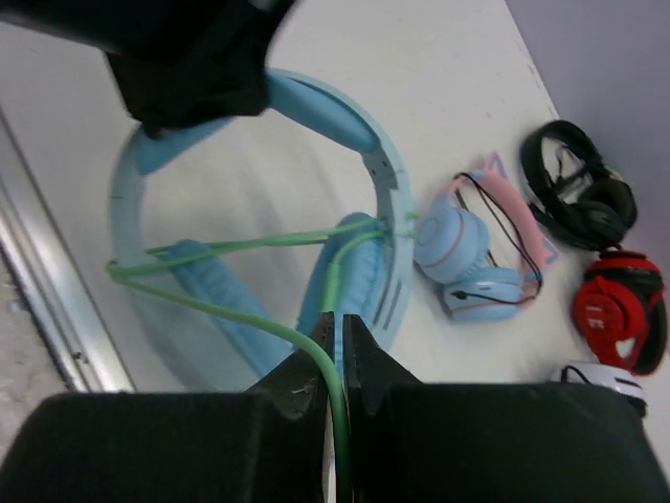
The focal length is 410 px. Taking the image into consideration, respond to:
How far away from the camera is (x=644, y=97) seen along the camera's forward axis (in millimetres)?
561

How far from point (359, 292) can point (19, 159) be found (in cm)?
29.2

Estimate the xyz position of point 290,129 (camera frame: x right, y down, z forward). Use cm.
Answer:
(-5.2, -13.1, 43.1)

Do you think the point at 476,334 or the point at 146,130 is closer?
the point at 146,130

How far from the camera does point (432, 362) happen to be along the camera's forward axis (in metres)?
0.453

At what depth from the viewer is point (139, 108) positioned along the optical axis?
17.8 centimetres

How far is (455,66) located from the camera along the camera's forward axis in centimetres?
56.7

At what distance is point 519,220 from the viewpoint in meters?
0.540

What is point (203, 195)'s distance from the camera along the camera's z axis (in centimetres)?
37.7

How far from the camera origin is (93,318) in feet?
1.048

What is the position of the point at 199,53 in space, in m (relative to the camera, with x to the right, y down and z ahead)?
(-0.056, -0.080, 0.163)

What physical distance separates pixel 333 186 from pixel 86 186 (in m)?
0.228

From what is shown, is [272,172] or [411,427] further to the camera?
[272,172]

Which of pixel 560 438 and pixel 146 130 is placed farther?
pixel 146 130

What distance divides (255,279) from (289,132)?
15.9 cm

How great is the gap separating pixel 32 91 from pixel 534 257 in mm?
555

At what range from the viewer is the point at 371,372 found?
3.49 inches

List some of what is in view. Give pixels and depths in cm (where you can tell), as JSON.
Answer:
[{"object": "rubbery green cable", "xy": [241, 320]}, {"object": "headband", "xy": [314, 105], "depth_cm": 24.6}]
